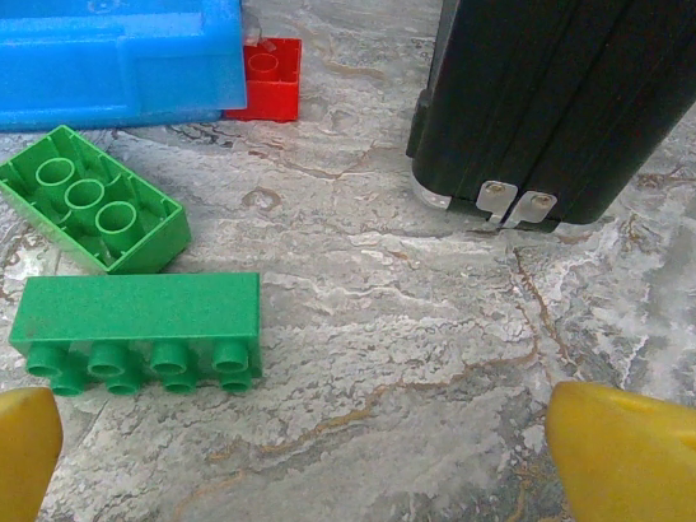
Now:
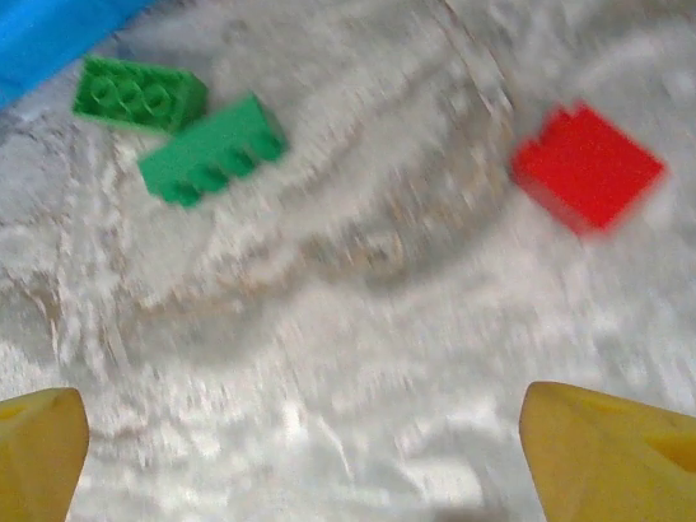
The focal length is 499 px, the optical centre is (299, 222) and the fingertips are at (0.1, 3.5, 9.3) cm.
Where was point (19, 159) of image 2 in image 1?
out of view
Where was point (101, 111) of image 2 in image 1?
[32, 195]
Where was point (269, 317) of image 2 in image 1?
out of view
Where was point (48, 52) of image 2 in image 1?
[21, 96]
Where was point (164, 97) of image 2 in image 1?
[129, 224]
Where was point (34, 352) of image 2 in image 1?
out of view
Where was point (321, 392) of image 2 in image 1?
out of view
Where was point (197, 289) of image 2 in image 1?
out of view
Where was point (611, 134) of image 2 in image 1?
out of view
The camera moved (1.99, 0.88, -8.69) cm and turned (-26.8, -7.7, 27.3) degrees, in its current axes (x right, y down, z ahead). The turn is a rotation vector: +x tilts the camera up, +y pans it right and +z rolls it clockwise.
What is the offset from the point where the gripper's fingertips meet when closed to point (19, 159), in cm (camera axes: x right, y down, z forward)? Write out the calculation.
Same point in image 1: out of view, so can't triangulate
Depth ≈ 28.9 cm
Right of the camera ≈ -16.4 cm
Down from the camera ≈ -3.7 cm
From the fingertips = (right, down, depth) − fingertips = (-16.4, -3.7, 28.9) − (0.1, 3.5, 9.3) = (-16.5, -7.2, 19.6) cm
Between the fingers? no
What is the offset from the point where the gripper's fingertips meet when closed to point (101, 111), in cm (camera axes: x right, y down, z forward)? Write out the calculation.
Same point in image 1: (32, 195)
Lens distortion: small
Without the rotation = (32, 195) rotated by (26.8, 7.7, -27.3) degrees = (56, 77)
Shift in x = 56 − 101 = -45 px
Pixels from centre = 56 − 299 = -243 px
Depth = (focal length × move right − pixels from centre × move ahead) / shift = (499 × 1.99 − (-243) × (-8.69)) / (-45) = (993.01 − 2111.67) / (-45) = -1118.66 / (-45) = 24.9 cm
Right of the camera = (x − centre x) × depth / focal length = (101 − 299) × 24.9 / 499 = -9.9 cm
Down from the camera = (y − centre y) × depth / focal length = (111 − 222) × 24.9 / 499 = -5.5 cm
From the fingertips = (right, down, depth) − fingertips = (-9.9, -5.5, 24.9) − (0.1, 3.5, 9.3) = (-10.0, -9.0, 15.6) cm
Between the fingers? no
